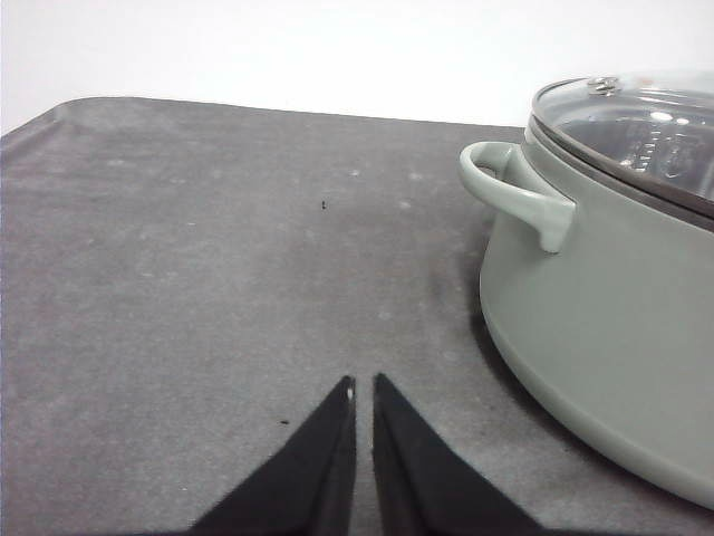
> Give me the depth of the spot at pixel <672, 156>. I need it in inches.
Depth: 13.7 in.
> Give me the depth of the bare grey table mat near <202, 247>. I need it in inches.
Depth: 15.4 in.
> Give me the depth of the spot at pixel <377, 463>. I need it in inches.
Depth: 4.5 in.
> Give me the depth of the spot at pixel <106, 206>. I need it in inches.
Depth: 17.1 in.
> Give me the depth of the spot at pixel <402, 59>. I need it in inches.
Depth: 26.8 in.
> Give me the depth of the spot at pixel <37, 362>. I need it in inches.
Depth: 11.0 in.
